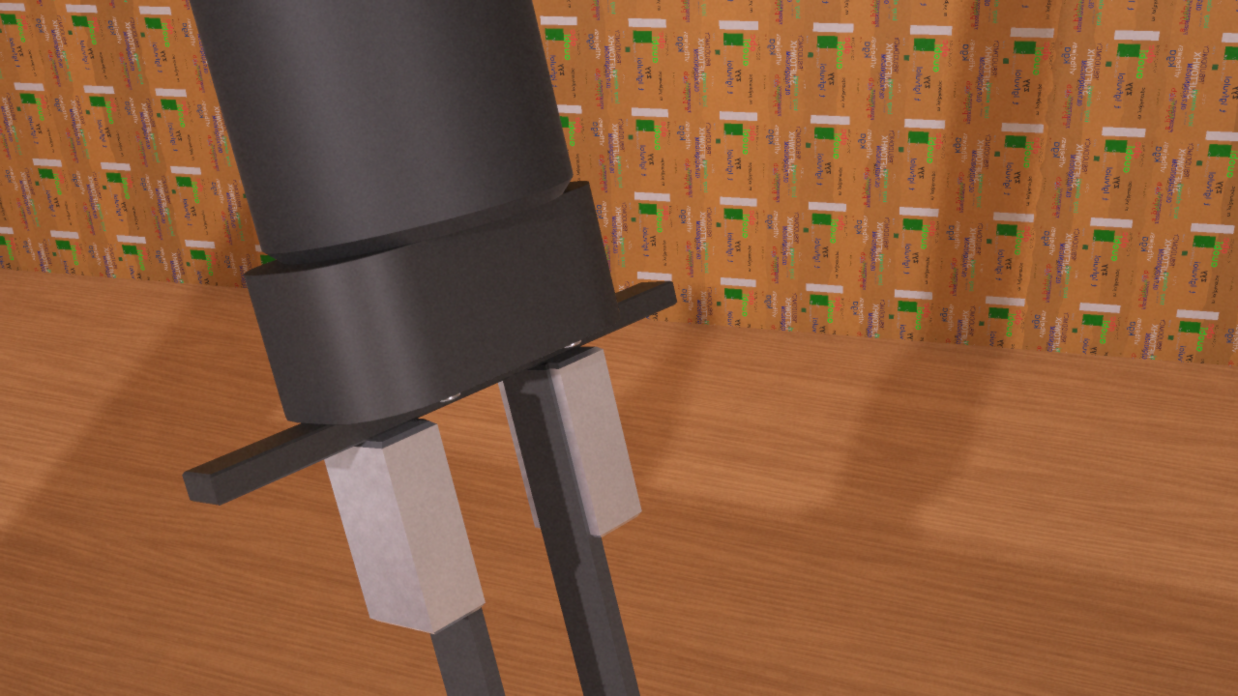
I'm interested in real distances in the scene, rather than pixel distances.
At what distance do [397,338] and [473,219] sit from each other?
2.6cm

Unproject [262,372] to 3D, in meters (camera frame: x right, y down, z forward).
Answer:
(-0.672, 0.047, 2.582)

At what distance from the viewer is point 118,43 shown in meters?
2.74

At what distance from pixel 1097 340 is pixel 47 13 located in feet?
7.03

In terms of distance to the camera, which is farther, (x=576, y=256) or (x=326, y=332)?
(x=576, y=256)

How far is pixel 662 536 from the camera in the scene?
6.750ft

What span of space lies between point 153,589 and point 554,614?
59.4cm

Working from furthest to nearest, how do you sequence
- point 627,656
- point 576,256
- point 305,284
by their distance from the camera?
point 627,656, point 576,256, point 305,284

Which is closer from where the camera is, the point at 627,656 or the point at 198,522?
the point at 627,656

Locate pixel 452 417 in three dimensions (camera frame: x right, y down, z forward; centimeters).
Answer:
(-29.3, 12.1, 240.5)

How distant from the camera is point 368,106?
0.25 metres

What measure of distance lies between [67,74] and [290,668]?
155.5cm

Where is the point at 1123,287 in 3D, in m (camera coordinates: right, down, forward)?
(0.902, -0.108, 2.448)

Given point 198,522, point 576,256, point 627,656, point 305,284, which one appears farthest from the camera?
point 198,522

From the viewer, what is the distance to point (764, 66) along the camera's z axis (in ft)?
7.97

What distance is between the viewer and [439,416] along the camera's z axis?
2.41 metres

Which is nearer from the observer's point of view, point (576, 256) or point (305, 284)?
point (305, 284)

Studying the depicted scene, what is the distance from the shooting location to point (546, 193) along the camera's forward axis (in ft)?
0.88

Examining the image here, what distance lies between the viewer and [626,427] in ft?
7.71

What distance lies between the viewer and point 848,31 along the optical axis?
2.37m

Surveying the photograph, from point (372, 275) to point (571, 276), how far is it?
0.156 ft

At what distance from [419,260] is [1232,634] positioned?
1.81 m

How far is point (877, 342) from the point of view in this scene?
259.6cm
